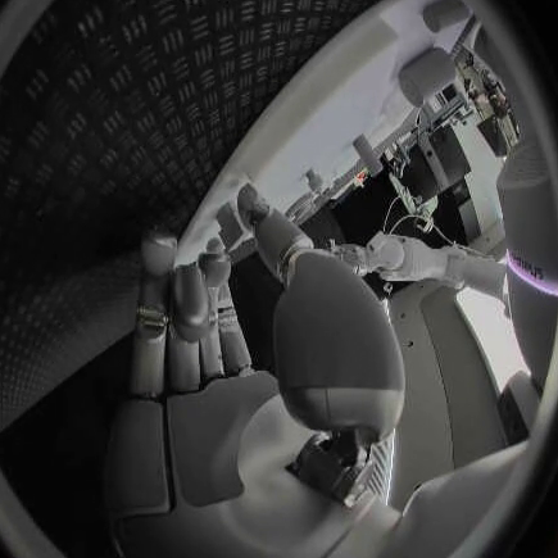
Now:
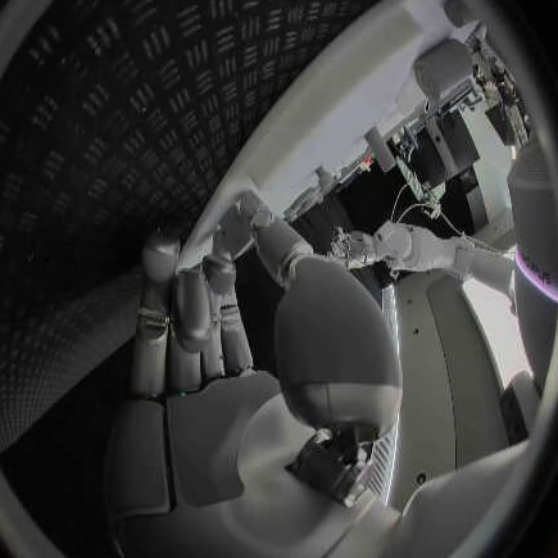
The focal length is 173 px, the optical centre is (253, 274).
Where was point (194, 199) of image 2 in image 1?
[192, 189]
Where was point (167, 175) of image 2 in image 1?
[170, 158]
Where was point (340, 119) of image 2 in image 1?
[326, 120]
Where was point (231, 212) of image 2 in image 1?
[228, 206]
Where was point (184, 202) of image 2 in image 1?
[182, 190]
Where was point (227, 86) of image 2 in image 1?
[227, 84]
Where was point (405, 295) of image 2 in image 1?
[399, 309]
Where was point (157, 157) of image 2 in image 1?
[163, 139]
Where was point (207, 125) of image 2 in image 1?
[207, 117]
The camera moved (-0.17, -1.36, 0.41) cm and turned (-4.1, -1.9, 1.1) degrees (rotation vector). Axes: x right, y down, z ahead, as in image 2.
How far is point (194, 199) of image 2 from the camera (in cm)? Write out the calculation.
In image 1: (192, 189)
Lens distortion: too large to triangulate
Depth ≈ 9.0 cm
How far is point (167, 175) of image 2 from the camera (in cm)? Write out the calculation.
In image 1: (170, 158)
Lens distortion: too large to triangulate
Depth ≈ 6.0 cm
